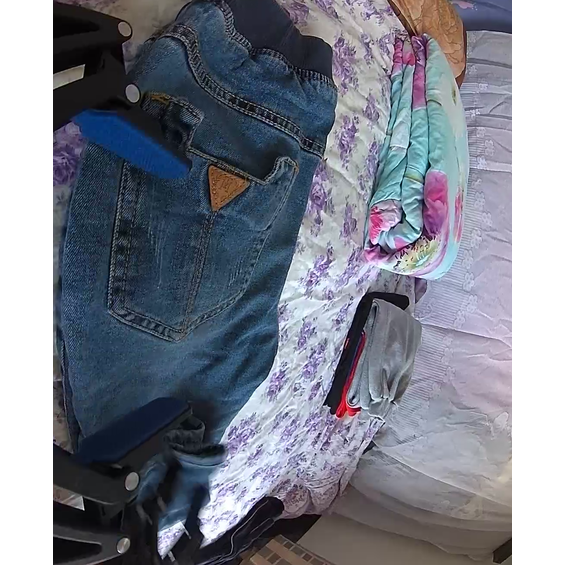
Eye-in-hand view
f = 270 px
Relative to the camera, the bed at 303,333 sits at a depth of 35.0 cm.
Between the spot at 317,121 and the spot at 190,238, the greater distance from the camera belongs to the spot at 317,121.
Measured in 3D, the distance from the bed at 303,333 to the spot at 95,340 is 27.7 cm.
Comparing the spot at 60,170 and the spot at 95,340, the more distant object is the spot at 95,340.
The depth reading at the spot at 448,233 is 42.5 cm.
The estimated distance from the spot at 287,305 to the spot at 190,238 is 17.3 cm.
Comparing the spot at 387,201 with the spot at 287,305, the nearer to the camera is the spot at 287,305.
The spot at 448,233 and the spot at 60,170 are 53.8 cm apart.
